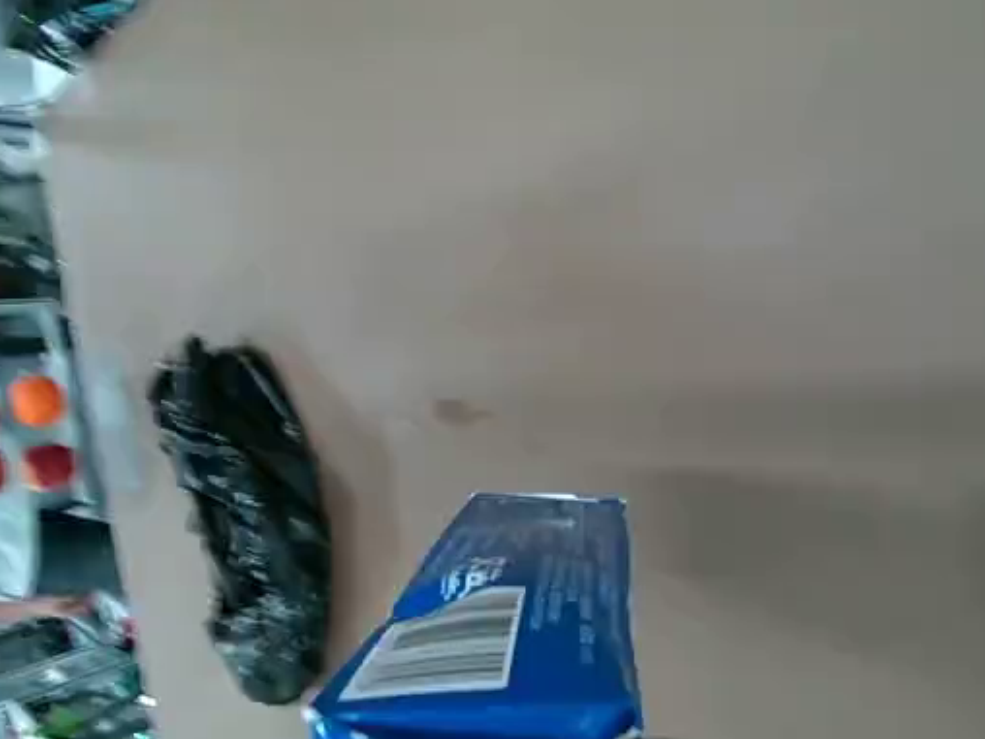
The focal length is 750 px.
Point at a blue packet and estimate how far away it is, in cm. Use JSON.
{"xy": [477, 722], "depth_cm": 9.6}
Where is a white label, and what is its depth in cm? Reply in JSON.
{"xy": [456, 648], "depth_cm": 11.5}
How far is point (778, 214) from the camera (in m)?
0.388
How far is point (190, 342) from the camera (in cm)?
81.3
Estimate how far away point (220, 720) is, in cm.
112.2
